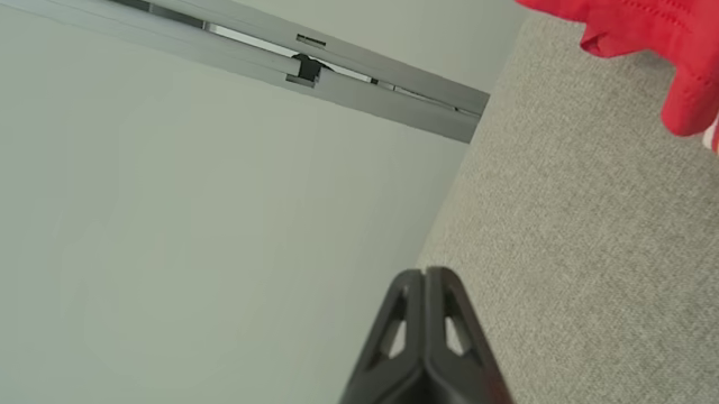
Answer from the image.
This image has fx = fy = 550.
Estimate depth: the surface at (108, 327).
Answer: roughly 0.763 m
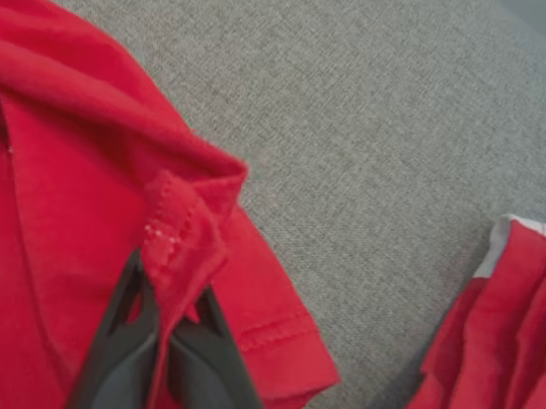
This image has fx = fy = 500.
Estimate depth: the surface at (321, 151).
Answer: roughly 0.177 m
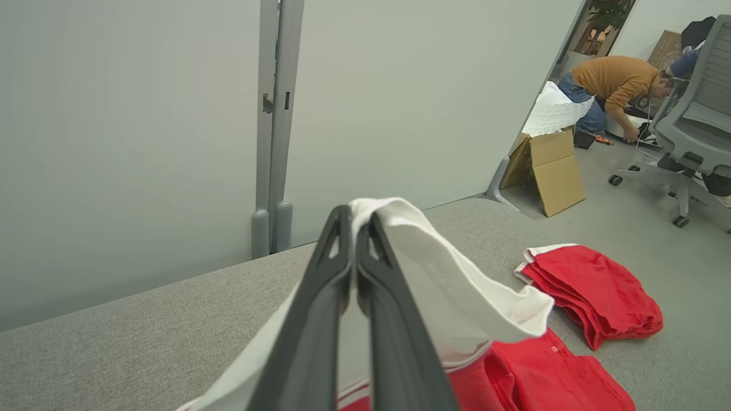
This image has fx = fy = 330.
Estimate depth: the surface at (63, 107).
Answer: roughly 0.340 m
